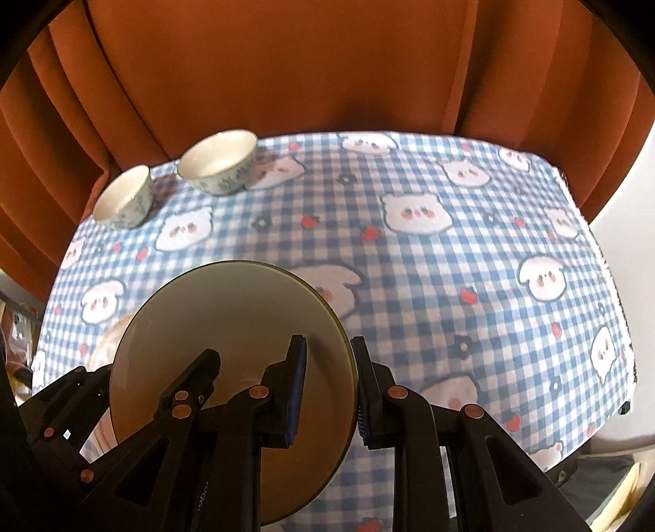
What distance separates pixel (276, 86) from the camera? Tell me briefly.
31.9 centimeters from the camera.
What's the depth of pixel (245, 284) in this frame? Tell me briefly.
Maybe 11.5 centimeters.
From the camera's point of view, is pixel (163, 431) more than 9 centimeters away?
No.
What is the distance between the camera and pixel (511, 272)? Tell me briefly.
26.7 centimeters or so.
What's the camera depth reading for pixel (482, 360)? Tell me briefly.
Its depth is about 22.0 centimeters.
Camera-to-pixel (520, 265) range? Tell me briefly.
Its depth is about 27.1 centimeters.
